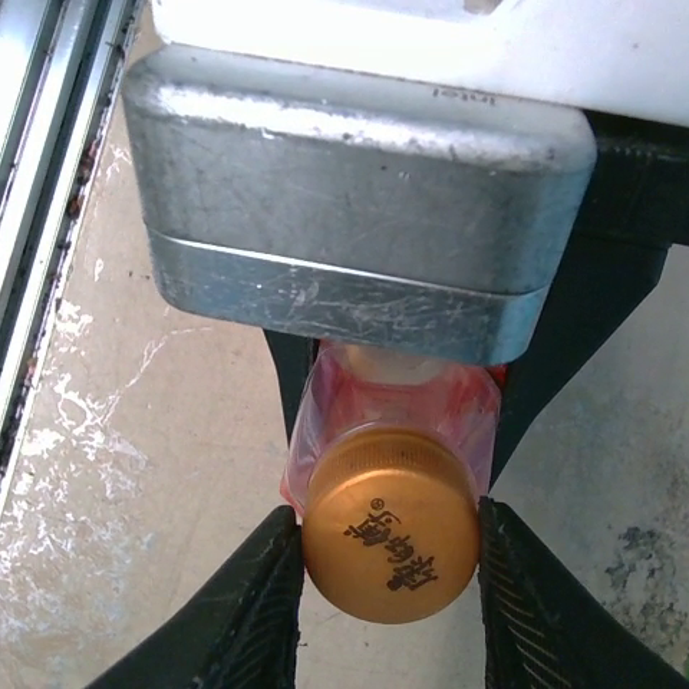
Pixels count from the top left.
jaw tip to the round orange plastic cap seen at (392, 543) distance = 0.3in
